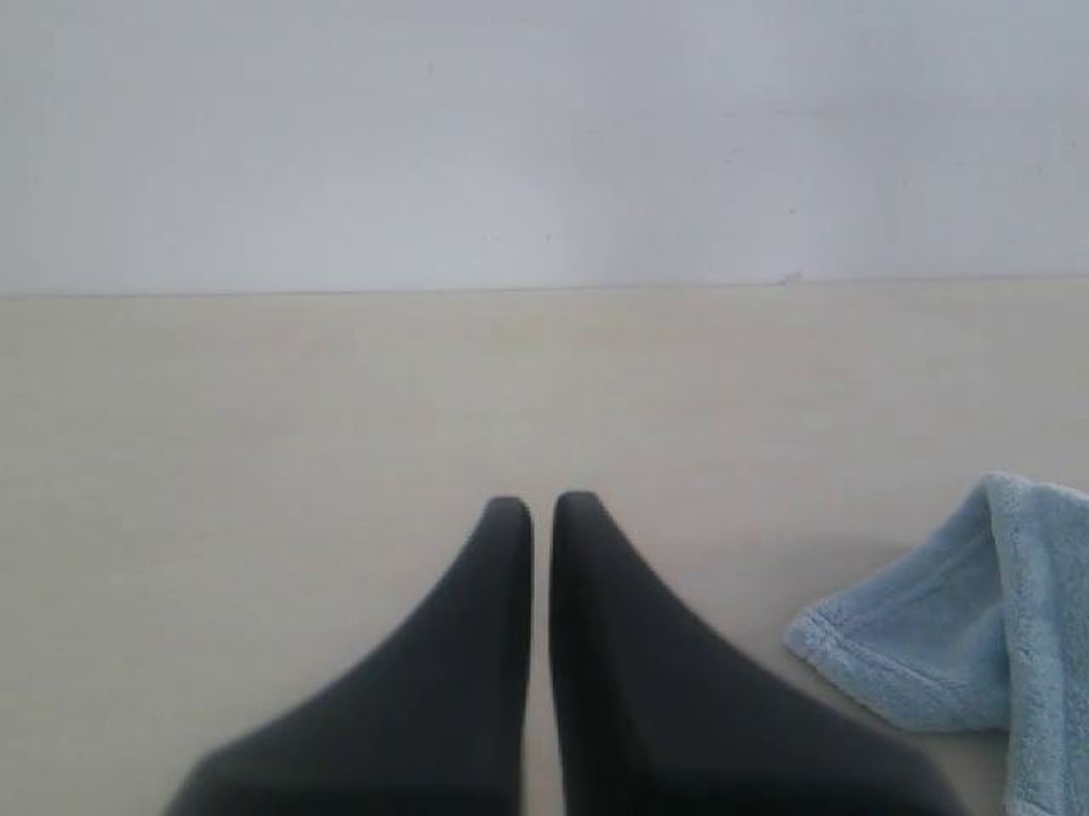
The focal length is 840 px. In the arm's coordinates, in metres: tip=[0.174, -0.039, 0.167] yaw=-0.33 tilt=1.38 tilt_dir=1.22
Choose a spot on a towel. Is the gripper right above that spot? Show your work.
Towel: at (965, 638)
Going straight down, the gripper lands: below the picture
Offset right in the picture: about 0.198 m
Offset up in the picture: about 0.171 m
Picture right, in the arm's axes = (cos(yaw), sin(yaw)) = (cos(-0.33), sin(-0.33)) = (0.946, -0.324)
Picture up, in the arm's axes = (-sin(yaw), cos(yaw)) = (0.324, 0.946)
Move = offset right * picture right + offset up * picture up = 0.198 * (0.946, -0.324) + 0.171 * (0.324, 0.946) = (0.243, 0.098) m
Target = tip + move = (0.174, -0.039) + (0.243, 0.098) = (0.417, 0.059) m
Length of the move = sqrt(0.243^2 + 0.098^2) = 0.262 m
Lined up (within 0.02 m)? 0.262 >= 0.02, so no
